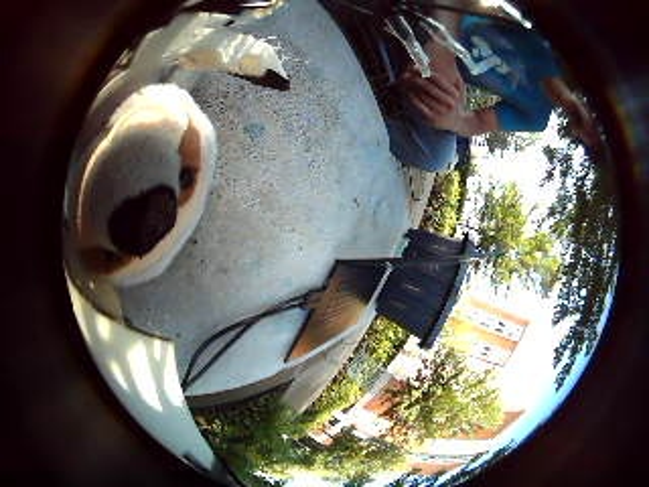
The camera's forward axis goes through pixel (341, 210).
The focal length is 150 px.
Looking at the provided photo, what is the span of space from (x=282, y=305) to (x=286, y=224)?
10.5 centimetres

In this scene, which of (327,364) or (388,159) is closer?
(388,159)

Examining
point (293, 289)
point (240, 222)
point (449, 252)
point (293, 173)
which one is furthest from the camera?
point (449, 252)

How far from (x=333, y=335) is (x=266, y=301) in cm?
29.6

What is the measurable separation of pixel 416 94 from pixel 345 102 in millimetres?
195

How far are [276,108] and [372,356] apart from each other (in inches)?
198.57

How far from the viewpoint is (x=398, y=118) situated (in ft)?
1.33

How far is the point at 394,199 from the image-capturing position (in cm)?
41.6

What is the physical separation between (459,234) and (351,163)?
17.576 ft

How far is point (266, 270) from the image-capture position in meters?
0.15

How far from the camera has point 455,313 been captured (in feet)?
12.66

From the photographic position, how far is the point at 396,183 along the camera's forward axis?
1.301 ft

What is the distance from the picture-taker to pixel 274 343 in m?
0.20

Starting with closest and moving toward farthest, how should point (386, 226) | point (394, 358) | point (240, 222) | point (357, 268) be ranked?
1. point (240, 222)
2. point (357, 268)
3. point (386, 226)
4. point (394, 358)

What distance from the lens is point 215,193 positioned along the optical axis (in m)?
0.09

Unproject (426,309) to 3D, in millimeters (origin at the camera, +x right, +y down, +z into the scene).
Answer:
(352, 339, 505)

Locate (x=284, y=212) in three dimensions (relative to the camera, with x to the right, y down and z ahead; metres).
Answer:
(-0.054, -0.012, 0.148)

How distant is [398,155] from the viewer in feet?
1.58

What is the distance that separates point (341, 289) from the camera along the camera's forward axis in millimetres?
274

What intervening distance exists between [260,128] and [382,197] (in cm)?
28.8

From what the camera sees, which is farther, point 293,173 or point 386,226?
point 386,226

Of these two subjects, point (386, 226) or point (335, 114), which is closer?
point (335, 114)

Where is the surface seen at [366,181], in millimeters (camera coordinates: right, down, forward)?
(48, -74, 259)
